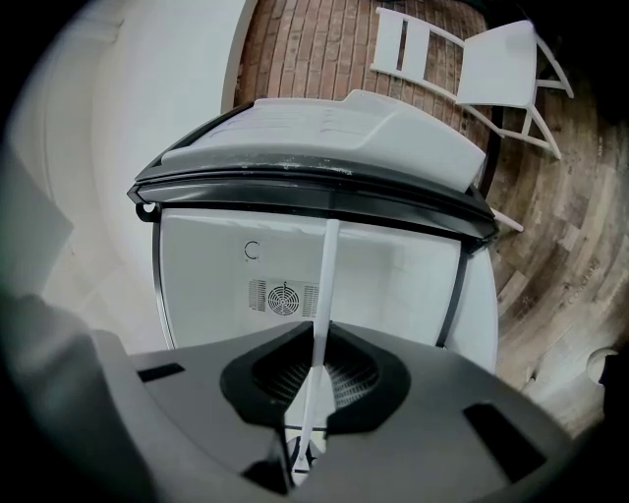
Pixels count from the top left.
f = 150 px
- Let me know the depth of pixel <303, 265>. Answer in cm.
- Approximately 36 centimetres.
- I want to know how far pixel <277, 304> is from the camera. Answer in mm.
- Approximately 370 millimetres.
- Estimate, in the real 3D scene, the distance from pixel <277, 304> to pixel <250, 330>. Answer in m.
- Approximately 0.13 metres.
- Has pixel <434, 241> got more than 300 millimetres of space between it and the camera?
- No.
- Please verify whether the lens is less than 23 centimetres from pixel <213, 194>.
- Yes.
